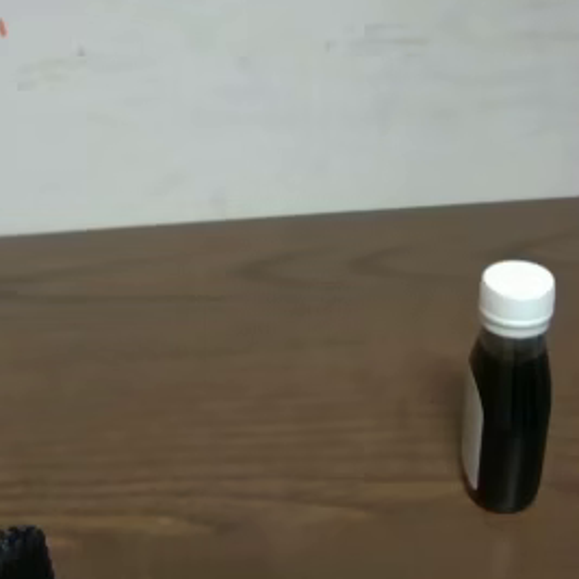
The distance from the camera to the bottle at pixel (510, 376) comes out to 11 inches.
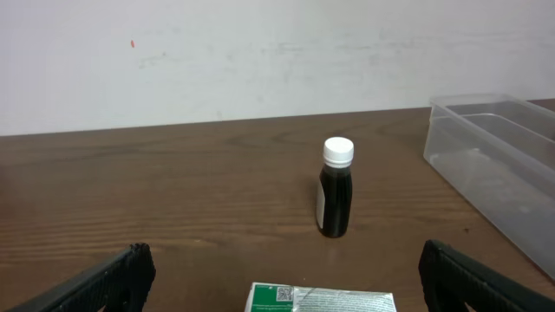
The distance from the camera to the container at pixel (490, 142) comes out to 12 inches.
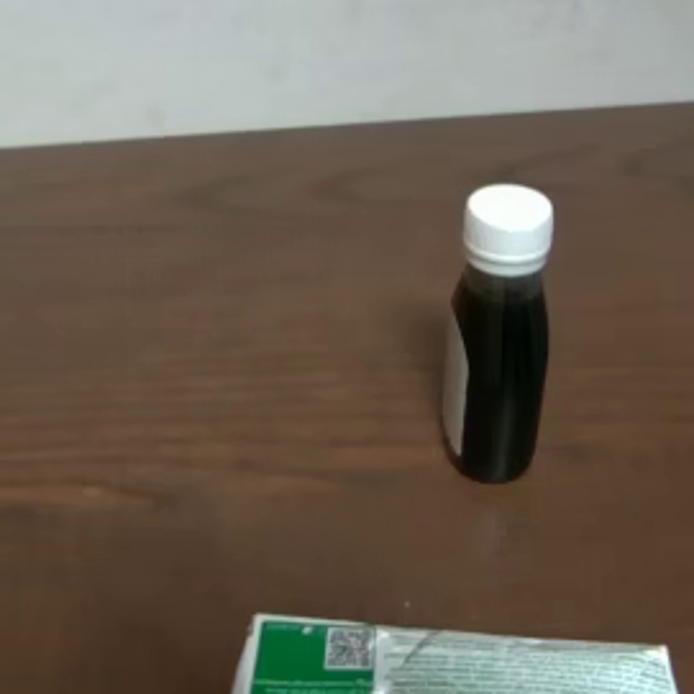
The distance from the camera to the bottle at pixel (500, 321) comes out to 11 inches.
